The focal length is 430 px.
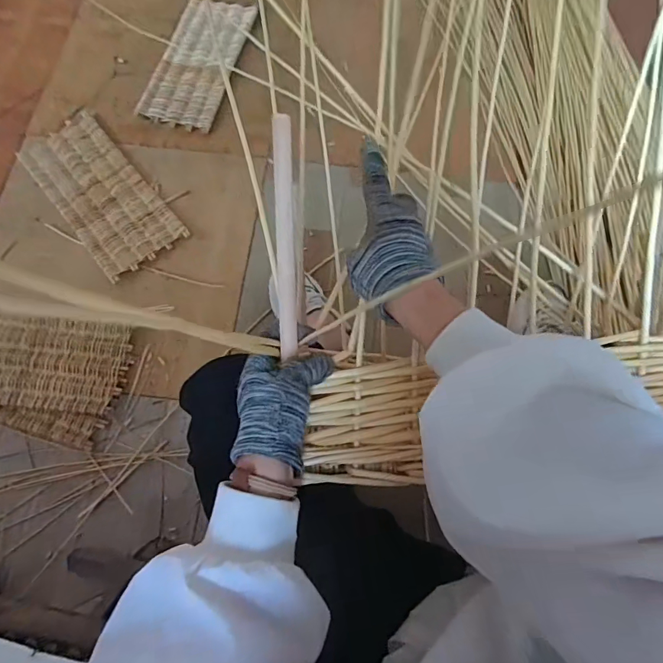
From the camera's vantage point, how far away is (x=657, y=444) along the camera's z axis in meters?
0.240

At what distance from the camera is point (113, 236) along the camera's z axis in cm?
97.2

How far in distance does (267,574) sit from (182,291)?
76.7cm

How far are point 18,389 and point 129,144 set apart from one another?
2.045 ft

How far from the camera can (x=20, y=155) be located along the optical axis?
1071 millimetres

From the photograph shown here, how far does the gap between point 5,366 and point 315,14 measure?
130.4cm

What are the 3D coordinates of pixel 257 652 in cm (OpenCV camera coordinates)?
(-4.5, 19.7, 25.7)

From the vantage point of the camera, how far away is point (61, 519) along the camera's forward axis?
786 mm

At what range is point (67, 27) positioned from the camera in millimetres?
1262

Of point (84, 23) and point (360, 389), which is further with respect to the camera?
point (84, 23)

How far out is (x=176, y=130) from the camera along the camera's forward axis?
1.094 meters

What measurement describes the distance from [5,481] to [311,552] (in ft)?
2.216

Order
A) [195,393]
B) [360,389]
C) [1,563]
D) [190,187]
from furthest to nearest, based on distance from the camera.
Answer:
[190,187], [1,563], [195,393], [360,389]

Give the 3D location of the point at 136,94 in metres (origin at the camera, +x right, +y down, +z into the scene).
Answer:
(-0.499, -0.602, 1.126)

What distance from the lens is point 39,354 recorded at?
33.91 inches

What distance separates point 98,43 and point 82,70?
0.342 ft

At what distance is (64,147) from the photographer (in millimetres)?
1072

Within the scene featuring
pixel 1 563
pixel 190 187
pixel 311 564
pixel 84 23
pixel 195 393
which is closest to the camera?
pixel 195 393

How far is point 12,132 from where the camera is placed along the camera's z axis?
110.5cm

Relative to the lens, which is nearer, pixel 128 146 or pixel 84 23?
pixel 128 146

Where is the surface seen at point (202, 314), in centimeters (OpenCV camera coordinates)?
(-27.8, -3.5, 93.2)

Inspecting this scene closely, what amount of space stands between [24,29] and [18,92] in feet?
0.690

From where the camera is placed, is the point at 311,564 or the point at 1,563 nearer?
the point at 311,564
